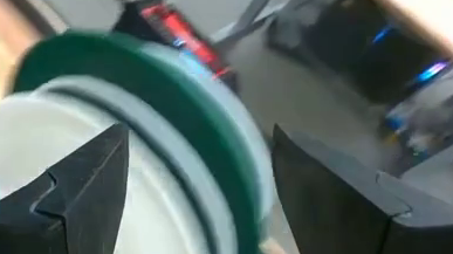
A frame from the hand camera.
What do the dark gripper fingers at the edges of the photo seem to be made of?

Black plastic, it seems

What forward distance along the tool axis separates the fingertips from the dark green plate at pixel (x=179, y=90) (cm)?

Approx. 11.8 cm.

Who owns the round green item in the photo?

The photo can't tell us who owns it.

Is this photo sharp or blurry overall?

It is blurry, especially in the background.

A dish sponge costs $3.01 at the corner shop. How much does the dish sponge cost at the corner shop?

$3.01

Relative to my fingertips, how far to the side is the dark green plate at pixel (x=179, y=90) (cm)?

Left by 1.0 cm.

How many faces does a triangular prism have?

A triangular prism has five faces.

